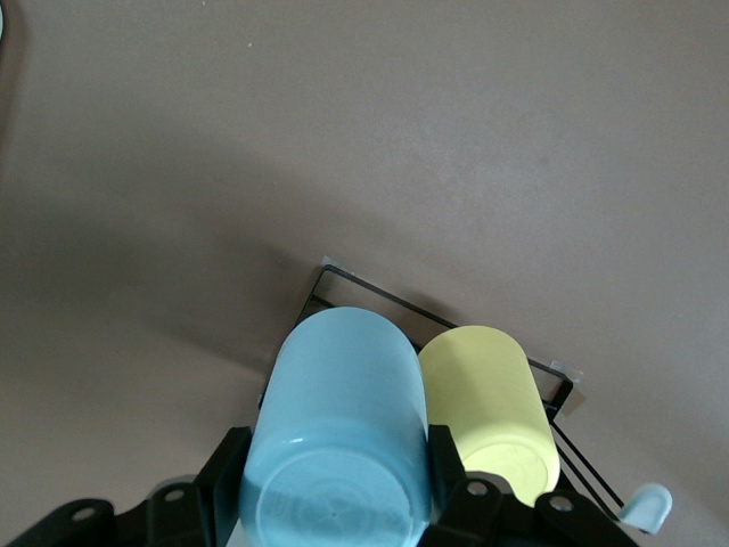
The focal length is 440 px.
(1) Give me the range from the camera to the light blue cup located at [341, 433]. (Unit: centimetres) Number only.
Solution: 12.0
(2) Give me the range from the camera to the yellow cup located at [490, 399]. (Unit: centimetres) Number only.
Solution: 22.2
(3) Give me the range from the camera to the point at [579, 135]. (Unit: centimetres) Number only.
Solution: 32.7
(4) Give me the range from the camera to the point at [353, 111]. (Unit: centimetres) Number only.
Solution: 31.5
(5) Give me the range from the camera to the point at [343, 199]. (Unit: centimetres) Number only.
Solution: 33.0
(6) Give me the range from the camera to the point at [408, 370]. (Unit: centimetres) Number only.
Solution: 16.9
